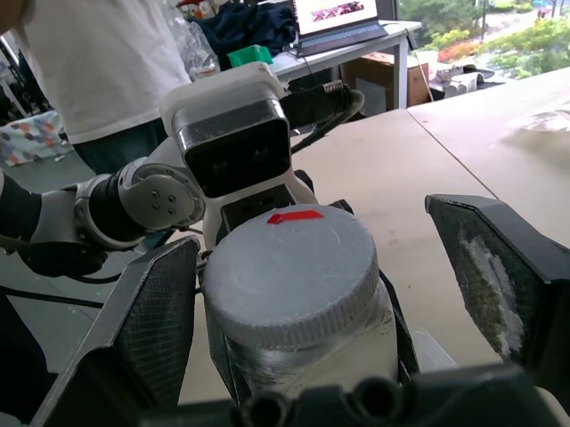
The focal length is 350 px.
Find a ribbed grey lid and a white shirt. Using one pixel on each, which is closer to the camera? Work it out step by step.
Ribbed grey lid: at (290, 268), depth ≈ 8.6 cm
White shirt: at (106, 62), depth ≈ 94.5 cm
Depths: 8.6 < 94.5
Closer: ribbed grey lid
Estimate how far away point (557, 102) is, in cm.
50.3
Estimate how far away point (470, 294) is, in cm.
8.0
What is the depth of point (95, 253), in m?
0.299
